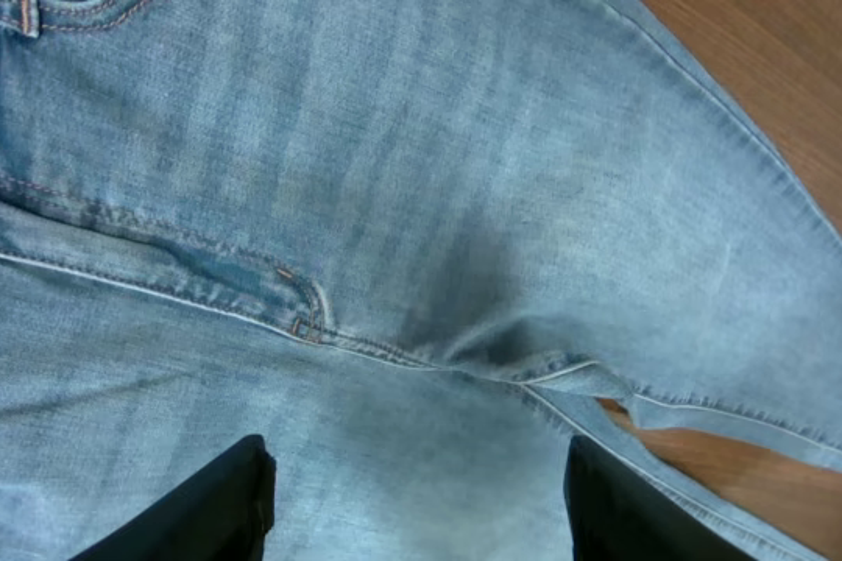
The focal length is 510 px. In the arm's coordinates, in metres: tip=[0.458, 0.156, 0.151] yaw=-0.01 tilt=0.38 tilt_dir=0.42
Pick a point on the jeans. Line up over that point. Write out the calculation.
Jeans: at (360, 226)
Going straight down, the gripper lands at: (303, 255)
Offset right in the picture ≈ 0.028 m
Offset up in the picture ≈ 0.012 m
Picture right, in the arm's axes = (cos(yaw), sin(yaw)) = (cos(-0.01), sin(-0.01)) = (1.000, -0.010)
Picture up, in the arm's axes = (-sin(yaw), cos(yaw)) = (0.010, 1.000)
Move = offset right · picture right + offset up · picture up = 0.028 · (1.000, -0.010) + 0.012 · (0.010, 1.000) = (0.028, 0.012) m
Target = tip + move = (0.458, 0.156) + (0.028, 0.012) = (0.486, 0.168) m
Length of the move = √(0.028² + 0.012²) = 0.030 m
Lined up already (within 0.02 m)? 0.030 ≥ 0.02, so no
